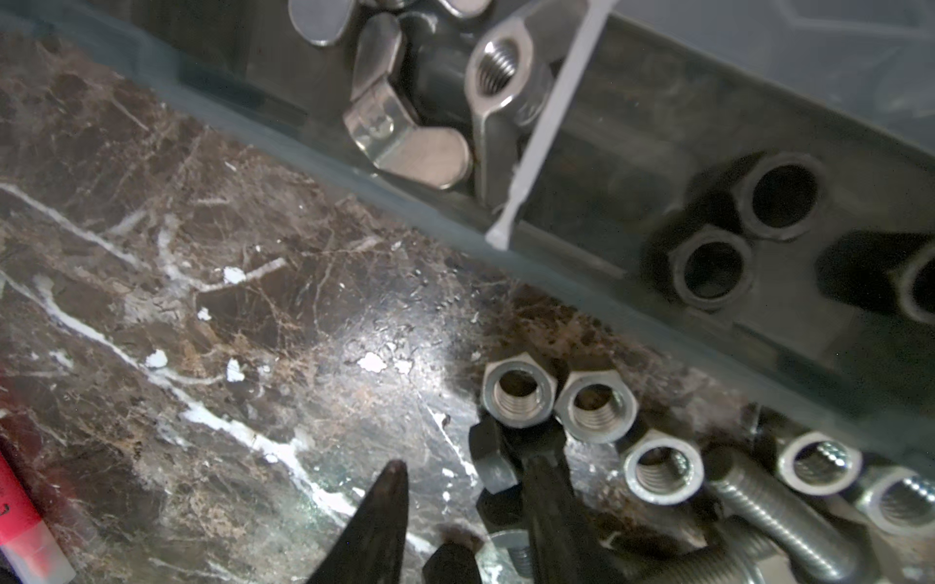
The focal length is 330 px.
Input: For horizontal centring in the photo, must the silver screw near (748, 489) travel left or right? Answer in JSON.
Output: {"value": "left"}
Input: quick one: does the silver screw near (748, 489) move right or left to get to the black nut near (498, 471)? Answer in JSON.
Output: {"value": "left"}
